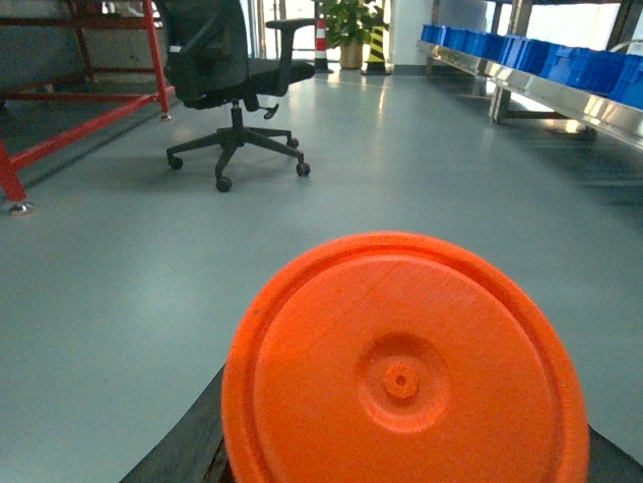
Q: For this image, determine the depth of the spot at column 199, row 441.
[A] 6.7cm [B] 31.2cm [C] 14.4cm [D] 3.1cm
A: [A] 6.7cm
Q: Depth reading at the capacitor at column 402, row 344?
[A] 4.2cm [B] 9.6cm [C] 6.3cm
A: [C] 6.3cm
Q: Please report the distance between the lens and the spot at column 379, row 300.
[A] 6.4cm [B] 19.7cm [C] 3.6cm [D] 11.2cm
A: [A] 6.4cm
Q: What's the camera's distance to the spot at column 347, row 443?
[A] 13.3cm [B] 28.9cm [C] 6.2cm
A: [C] 6.2cm
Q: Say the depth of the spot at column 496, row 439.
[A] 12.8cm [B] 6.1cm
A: [B] 6.1cm
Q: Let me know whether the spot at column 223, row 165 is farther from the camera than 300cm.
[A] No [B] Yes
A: [A] No
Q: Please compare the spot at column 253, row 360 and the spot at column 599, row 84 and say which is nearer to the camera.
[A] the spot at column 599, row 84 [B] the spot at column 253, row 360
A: [B] the spot at column 253, row 360
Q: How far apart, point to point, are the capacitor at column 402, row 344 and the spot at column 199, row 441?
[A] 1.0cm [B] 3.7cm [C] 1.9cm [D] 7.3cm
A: [B] 3.7cm
